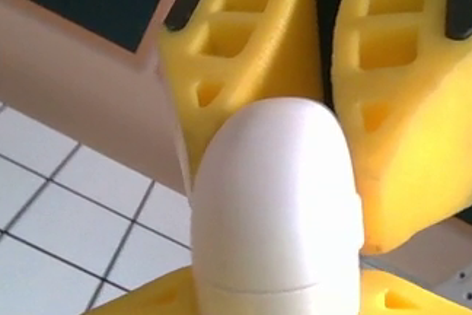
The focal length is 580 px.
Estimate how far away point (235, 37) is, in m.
0.112
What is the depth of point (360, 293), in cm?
8.1
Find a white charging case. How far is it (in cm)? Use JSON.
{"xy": [274, 238], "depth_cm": 6.6}
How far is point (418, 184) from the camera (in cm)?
9.5
